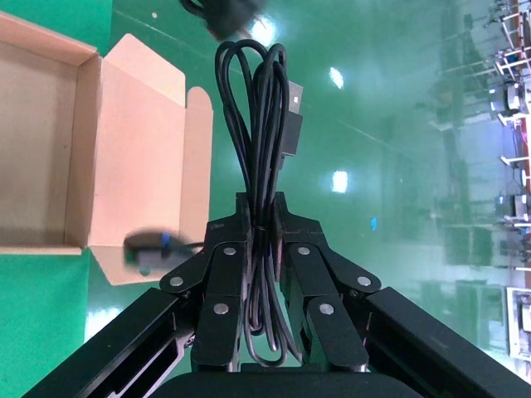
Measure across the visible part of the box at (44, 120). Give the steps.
Physical size ≈ 22.7 cm
Opposite edges: (25, 253), (57, 34)
Apparent size = √((57 - 25)² + (253 - 34)²) = 221 px
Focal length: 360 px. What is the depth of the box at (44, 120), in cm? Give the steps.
Distance = focal length · physical size / apparent size = 360 · 22.7 / 221 = 37.0 cm
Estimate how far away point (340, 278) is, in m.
0.10
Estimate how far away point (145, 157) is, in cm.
47.5
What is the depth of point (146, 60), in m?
0.47
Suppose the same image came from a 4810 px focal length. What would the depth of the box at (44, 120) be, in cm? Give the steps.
Distance = focal length · physical size / apparent size = 4810 · 22.7 / 221 = 494.1 cm
